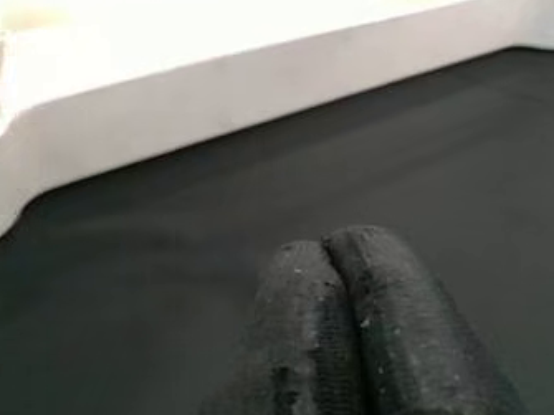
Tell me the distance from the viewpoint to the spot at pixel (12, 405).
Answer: about 16 cm
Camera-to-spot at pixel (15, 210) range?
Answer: about 21 cm
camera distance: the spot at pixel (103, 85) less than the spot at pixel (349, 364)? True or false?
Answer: false
